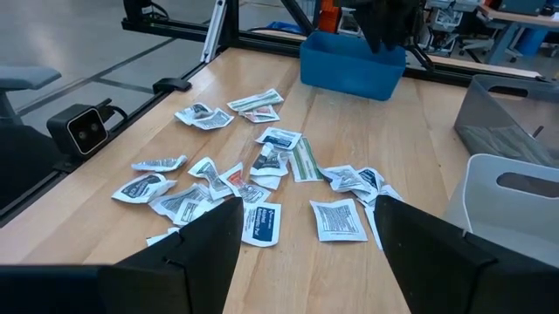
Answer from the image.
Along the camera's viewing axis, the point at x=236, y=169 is 328 millimetres out.
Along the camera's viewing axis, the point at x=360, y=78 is 492 millimetres out.
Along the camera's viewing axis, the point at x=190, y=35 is 674 millimetres out.
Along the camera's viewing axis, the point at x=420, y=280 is 77 millimetres out.
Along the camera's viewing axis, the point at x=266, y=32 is 698 millimetres out.
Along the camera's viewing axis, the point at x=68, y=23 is 3029 millimetres out.
